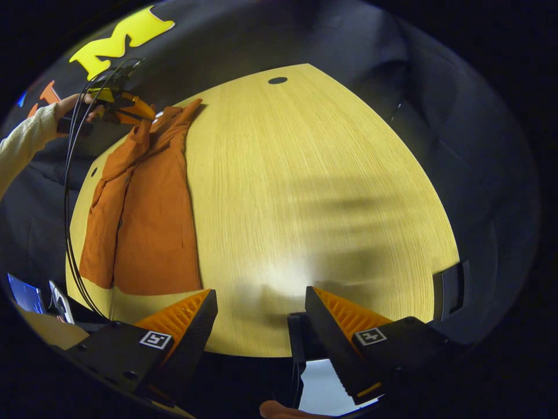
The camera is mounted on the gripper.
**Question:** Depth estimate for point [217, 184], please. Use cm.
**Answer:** about 28.4 centimeters

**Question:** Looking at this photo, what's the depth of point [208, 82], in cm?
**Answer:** about 47.3 centimeters

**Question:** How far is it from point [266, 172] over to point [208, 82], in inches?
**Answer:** about 20.9 inches

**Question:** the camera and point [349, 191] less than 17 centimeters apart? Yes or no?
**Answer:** no

